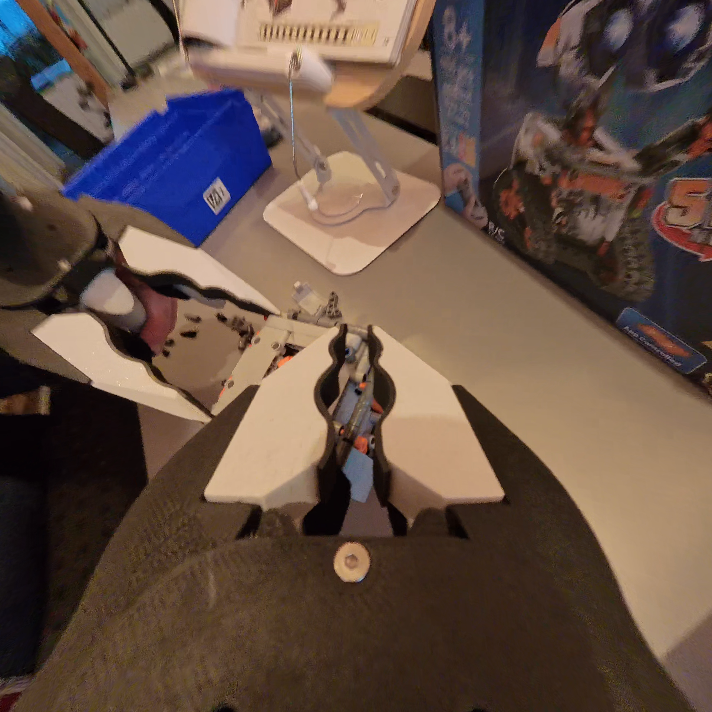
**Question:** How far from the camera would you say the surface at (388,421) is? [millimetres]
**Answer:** 81

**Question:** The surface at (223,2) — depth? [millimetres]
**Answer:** 243

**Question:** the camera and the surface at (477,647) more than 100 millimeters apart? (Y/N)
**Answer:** N.

